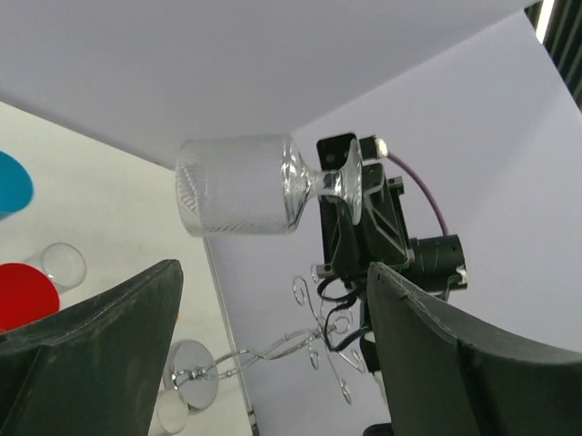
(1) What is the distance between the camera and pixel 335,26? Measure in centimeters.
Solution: 77.7
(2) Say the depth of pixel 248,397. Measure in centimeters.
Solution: 98.7
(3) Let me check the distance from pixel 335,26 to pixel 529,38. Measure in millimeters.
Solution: 479
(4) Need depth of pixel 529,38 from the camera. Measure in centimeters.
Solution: 90.3
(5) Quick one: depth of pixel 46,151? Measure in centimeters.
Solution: 72.6
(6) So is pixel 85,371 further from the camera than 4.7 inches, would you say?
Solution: nope
